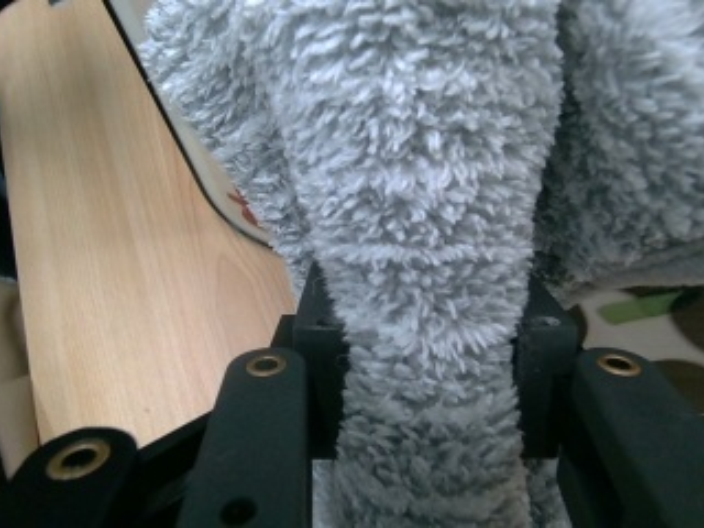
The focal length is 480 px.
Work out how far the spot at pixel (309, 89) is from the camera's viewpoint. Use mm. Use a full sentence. The spot at pixel (309, 89) is at a depth of 66 mm.
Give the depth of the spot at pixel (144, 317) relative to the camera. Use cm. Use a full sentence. The depth of the spot at pixel (144, 317) is 26.3 cm.
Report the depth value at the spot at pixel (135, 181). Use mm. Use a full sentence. In camera coordinates, the spot at pixel (135, 181) has a depth of 300 mm.
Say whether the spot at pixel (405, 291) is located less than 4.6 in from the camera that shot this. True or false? True
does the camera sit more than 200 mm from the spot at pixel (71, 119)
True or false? True
